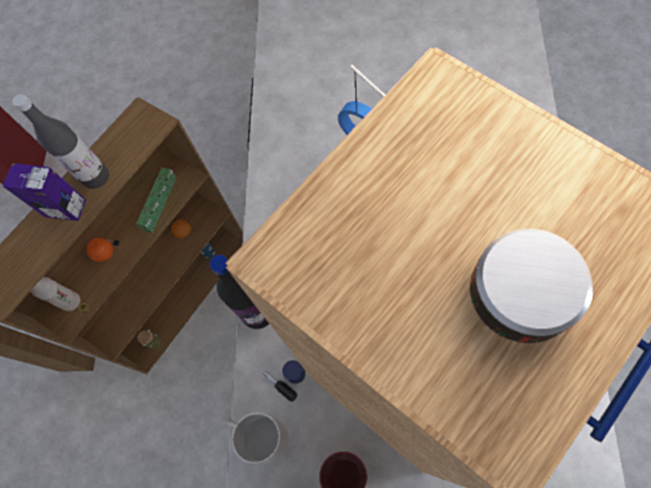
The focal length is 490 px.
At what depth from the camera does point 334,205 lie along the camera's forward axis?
1.425 ft

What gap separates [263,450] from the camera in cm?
96.7

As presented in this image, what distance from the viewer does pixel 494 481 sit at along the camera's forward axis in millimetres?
333

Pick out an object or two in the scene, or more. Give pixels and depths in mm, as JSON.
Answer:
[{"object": "can", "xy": [531, 286], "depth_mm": 354}, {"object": "cup", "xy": [343, 477], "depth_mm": 933}]

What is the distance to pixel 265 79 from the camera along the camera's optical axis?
1.354m

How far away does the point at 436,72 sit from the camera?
48.3cm

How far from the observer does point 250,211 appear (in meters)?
1.197

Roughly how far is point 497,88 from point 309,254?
24.1cm

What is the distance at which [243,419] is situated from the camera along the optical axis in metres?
0.916

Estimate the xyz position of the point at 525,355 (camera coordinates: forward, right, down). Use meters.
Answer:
(0.367, 0.154, 0.087)

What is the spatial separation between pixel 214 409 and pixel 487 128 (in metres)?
1.722

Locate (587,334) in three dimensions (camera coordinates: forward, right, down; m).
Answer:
(0.370, 0.204, 0.070)

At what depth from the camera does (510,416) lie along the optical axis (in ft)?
1.149

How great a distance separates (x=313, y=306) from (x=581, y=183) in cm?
25.6
